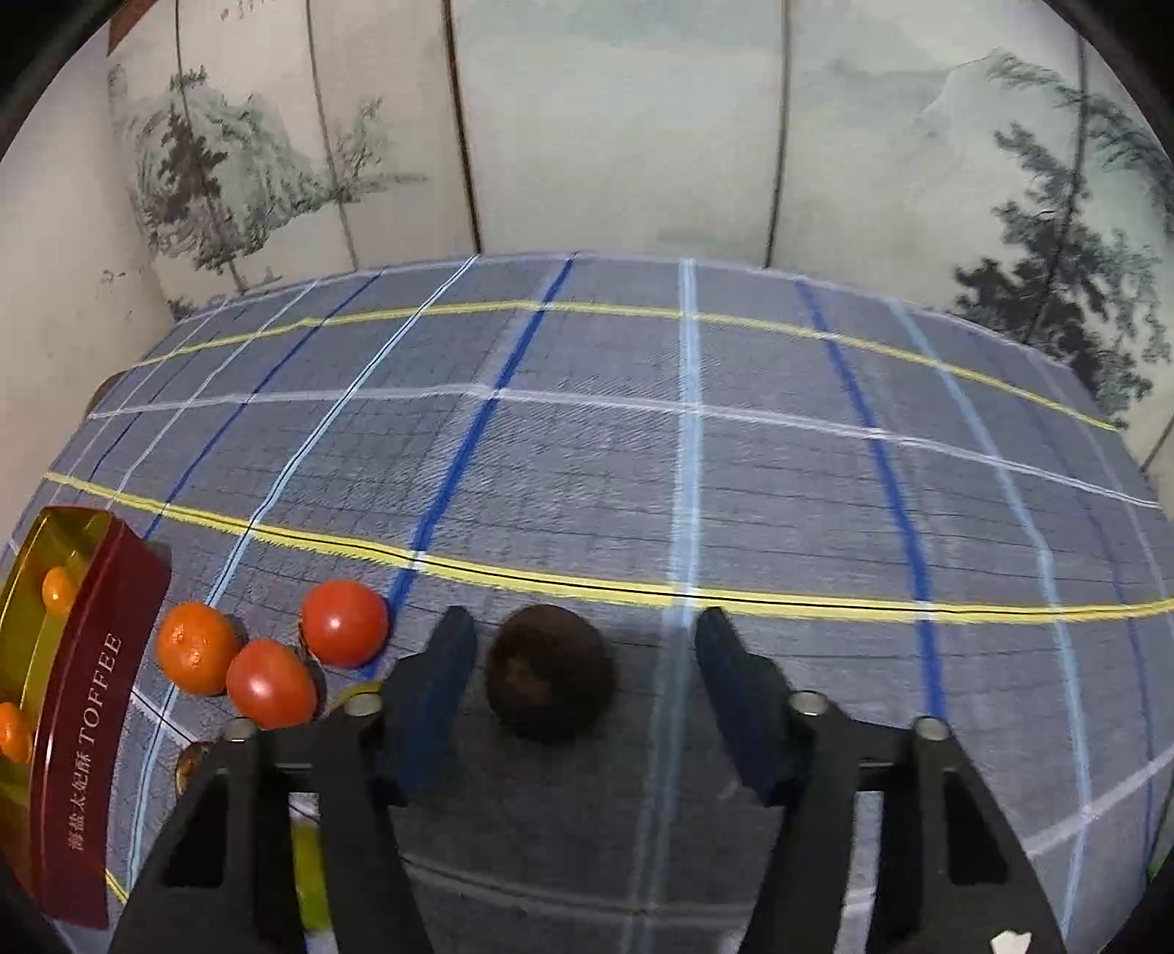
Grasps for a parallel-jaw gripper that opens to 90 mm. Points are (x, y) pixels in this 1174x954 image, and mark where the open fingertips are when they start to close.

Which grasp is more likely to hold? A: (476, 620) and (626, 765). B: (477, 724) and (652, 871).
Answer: A

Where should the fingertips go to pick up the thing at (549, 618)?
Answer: [[460, 715], [638, 652]]

